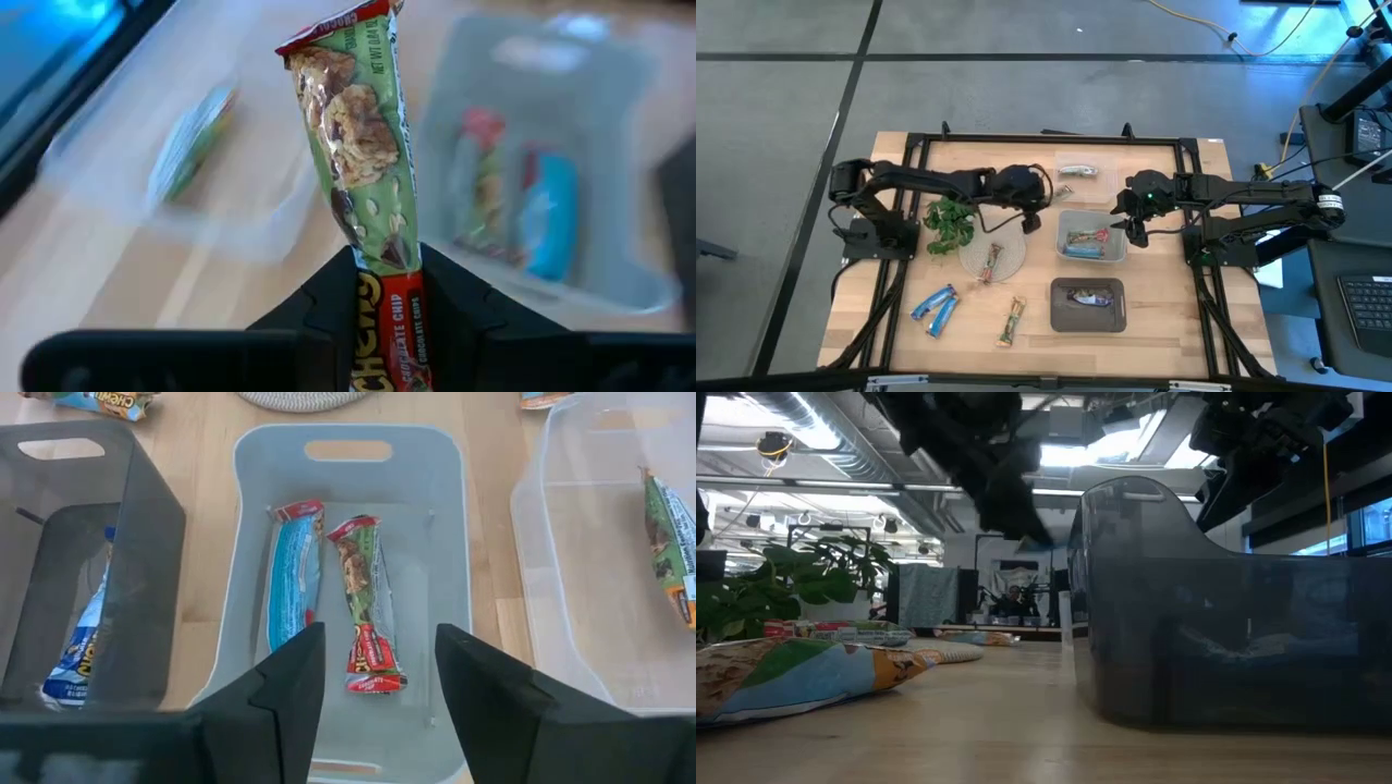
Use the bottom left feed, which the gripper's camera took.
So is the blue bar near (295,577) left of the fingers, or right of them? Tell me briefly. For the blue bar near (295,577), it's left.
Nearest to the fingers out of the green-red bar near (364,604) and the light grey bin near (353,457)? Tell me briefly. It would be the green-red bar.
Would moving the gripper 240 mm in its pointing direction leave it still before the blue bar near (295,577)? no
